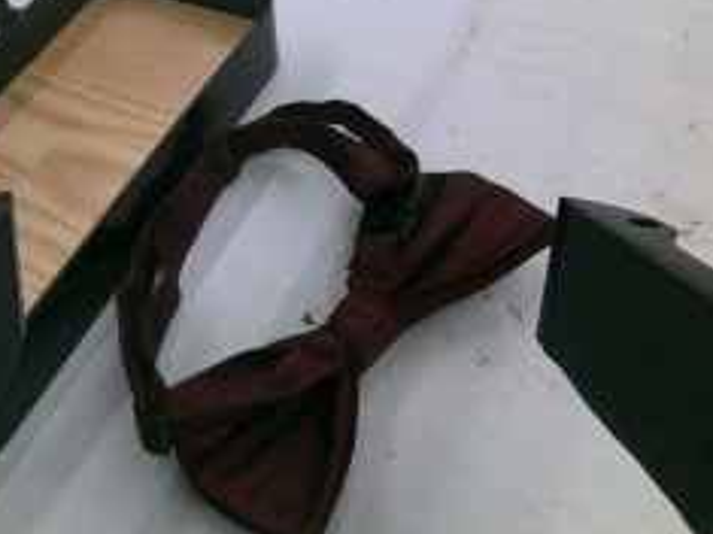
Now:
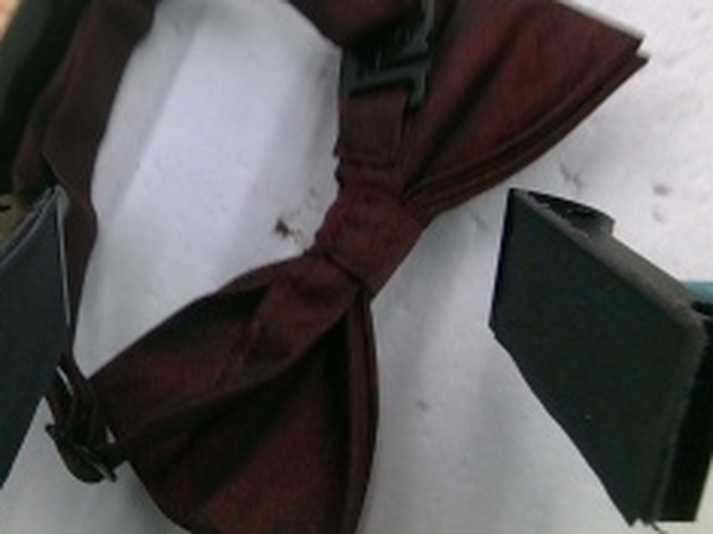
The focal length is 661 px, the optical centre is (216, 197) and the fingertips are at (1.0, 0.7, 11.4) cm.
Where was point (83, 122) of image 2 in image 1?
[182, 228]
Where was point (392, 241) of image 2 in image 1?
[378, 327]
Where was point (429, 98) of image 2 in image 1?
[413, 239]
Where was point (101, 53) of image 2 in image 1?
[202, 186]
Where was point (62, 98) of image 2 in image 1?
[171, 211]
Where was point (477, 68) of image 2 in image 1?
[450, 225]
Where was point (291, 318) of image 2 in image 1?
[303, 366]
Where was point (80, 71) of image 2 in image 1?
[186, 195]
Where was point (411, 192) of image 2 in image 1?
[395, 298]
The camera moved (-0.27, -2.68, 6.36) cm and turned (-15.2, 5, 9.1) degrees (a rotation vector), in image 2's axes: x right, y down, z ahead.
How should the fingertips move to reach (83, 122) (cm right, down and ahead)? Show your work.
Match in image 1: (182, 228)
Lens distortion: small
Corrected for the turn = (182, 228) rotated by (15.2, -5, -9.1) degrees = (114, 60)
Parallax in y = 60 - 122 = -62 px
Pixels from centre = 60 - 197 = -137 px
Depth = (focal length * move down - pixels from centre * move ahead) / parallax = (661 * (-2.68) - (-137) * 6.36) / (-62) = (-1771.48 - (-871.32)) / (-62) = -900.16 / (-62) = 14.5 cm
Right of the camera = (x - centre x) * depth / focal length = (83 - 216) * 14.5 / 661 = -2.9 cm
Down from the camera = (y - centre y) * depth / focal length = (122 - 197) * 14.5 / 661 = -1.6 cm
Offset = (right, down, depth) - fingertips = (-2.9, -1.6, 14.5) - (1.0, 0.7, 11.4) = (-3.9, -2.3, 3.1) cm
Is that point where the fingertips would close? no
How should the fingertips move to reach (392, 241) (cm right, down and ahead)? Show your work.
Match in image 1: (378, 327)
Lens distortion: small
Corrected for the turn = (378, 327) rotated by (15.2, -5, -9.1) degrees = (321, 128)
Parallax in y = 128 - 241 = -113 px
Pixels from centre = 128 - 197 = -69 px
Depth = (focal length * move down - pixels from centre * move ahead) / parallax = (661 * (-2.68) - (-69) * 6.36) / (-113) = (-1771.48 - (-438.84)) / (-113) = -1332.64 / (-113) = 11.8 cm
Right of the camera = (x - centre x) * depth / focal length = (392 - 216) * 11.8 / 661 = 3.1 cm
Down from the camera = (y - centre y) * depth / focal length = (241 - 197) * 11.8 / 661 = 0.8 cm
Offset = (right, down, depth) - fingertips = (3.1, 0.8, 11.8) - (1.0, 0.7, 11.4) = (2.1, 0.1, 0.4) cm
Is that point where the fingertips would close? maybe
